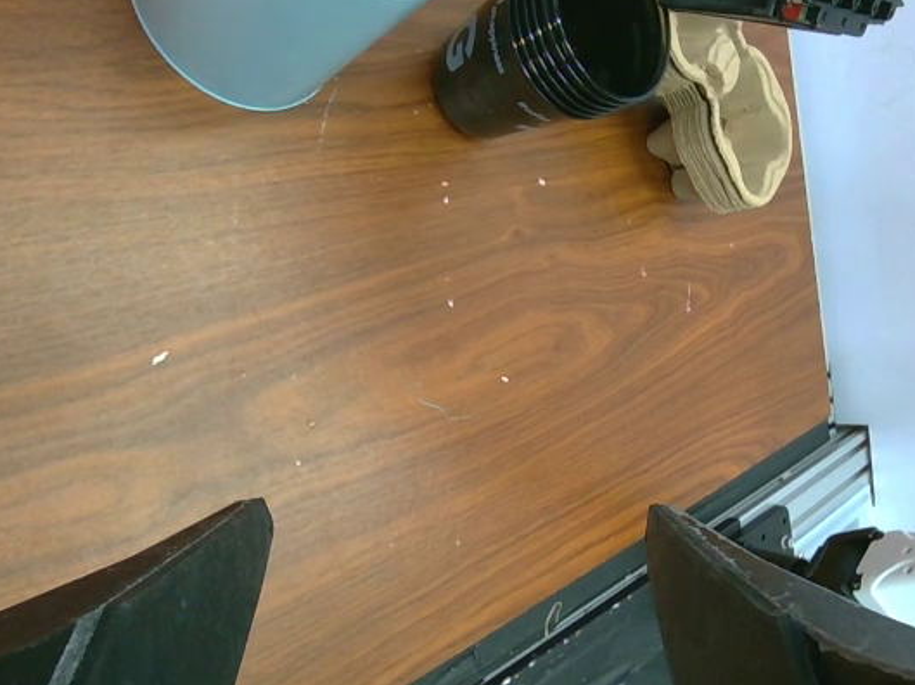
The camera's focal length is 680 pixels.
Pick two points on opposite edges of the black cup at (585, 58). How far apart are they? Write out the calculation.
Real size: about 13.3 cm
Endpoints: (436, 58), (666, 58)
Apparent size = 666 - 436 = 230 px
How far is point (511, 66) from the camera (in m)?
0.34
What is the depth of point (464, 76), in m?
0.38
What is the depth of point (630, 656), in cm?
53.8
